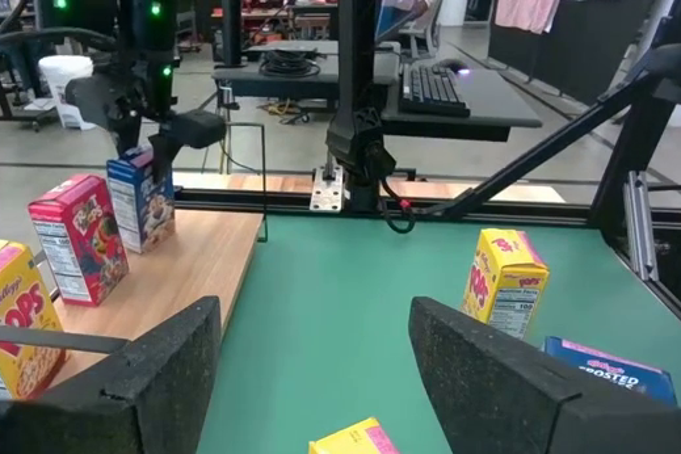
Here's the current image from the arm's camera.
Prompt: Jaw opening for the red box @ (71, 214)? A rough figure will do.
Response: 8 cm.

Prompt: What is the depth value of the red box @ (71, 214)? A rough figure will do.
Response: 41 cm.

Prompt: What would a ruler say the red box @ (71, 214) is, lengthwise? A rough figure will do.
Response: 13 cm.

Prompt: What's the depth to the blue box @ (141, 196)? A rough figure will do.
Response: 51 cm.

